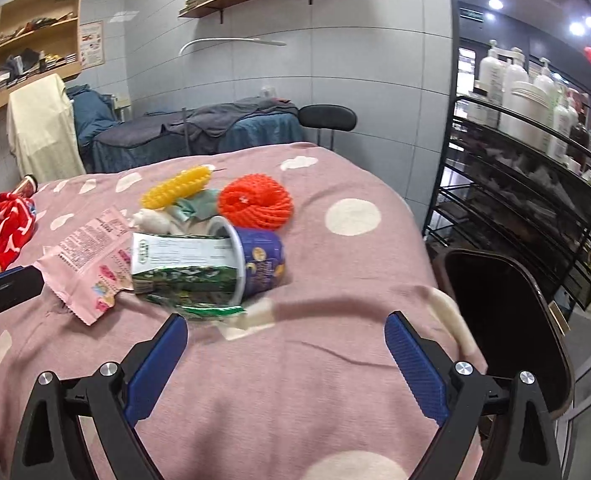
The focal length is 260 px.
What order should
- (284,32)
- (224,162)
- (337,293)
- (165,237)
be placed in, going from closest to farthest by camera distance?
(337,293)
(165,237)
(224,162)
(284,32)

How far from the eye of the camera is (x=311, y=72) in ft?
3.952

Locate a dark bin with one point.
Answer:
[504,322]

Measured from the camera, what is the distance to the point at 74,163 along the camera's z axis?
1.091 metres

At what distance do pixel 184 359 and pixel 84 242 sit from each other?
161 mm

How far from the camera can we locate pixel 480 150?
51.5cm

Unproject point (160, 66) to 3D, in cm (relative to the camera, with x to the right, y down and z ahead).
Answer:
(-121.2, -161.0, 172.5)

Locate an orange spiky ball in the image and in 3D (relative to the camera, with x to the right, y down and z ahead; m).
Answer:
[256, 201], at (-0.046, -0.046, 0.306)

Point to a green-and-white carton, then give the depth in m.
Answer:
(181, 264), 0.206 m

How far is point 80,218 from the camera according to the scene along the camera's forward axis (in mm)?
388

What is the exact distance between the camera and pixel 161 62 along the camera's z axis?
169.4 centimetres

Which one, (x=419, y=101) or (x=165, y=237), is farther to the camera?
(x=419, y=101)

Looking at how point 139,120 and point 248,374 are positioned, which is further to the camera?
point 139,120

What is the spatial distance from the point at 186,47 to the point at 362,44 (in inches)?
32.51

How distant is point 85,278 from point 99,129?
2.280m

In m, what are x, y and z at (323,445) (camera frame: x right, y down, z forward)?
(0.016, 0.106, 0.102)

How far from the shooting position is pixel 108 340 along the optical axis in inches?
6.31

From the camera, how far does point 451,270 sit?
0.364 meters

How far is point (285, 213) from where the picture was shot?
31.4 centimetres

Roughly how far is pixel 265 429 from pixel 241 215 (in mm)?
229

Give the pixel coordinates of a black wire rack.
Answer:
(532, 192)

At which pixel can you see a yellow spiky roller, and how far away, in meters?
(176, 186), 0.290 meters

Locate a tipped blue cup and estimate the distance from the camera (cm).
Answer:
(261, 259), 23.6 cm
